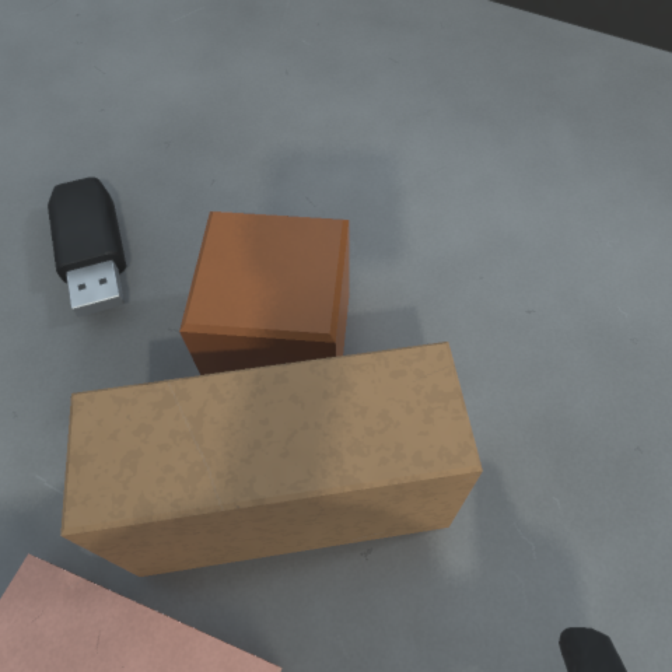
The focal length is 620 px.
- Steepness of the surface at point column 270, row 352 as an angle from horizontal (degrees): 90°
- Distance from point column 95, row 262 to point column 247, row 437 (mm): 85 mm
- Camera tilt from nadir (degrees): 30°
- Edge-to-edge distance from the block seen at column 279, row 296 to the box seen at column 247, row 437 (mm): 9 mm
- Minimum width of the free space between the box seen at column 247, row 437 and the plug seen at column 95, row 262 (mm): 43 mm
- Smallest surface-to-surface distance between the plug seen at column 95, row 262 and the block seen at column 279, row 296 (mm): 26 mm
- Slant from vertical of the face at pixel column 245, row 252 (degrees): 90°
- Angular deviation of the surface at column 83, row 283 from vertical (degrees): 90°
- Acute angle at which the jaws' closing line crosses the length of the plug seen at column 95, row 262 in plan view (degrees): 69°
